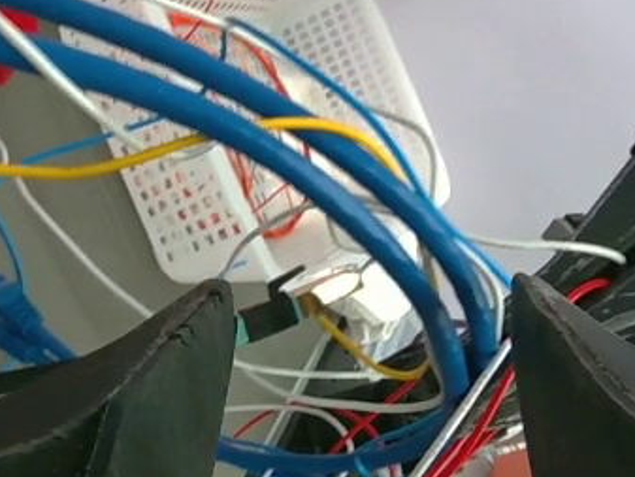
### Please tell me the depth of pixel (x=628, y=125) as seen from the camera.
Roughly 69.2 cm.

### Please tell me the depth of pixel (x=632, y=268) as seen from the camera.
Roughly 17.6 cm.

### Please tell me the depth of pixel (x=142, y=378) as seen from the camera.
Roughly 9.5 cm.

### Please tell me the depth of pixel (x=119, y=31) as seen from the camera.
Roughly 13.0 cm.

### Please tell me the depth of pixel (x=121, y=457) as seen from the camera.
Roughly 8.5 cm.

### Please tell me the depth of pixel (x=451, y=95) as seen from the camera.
Roughly 74.5 cm.

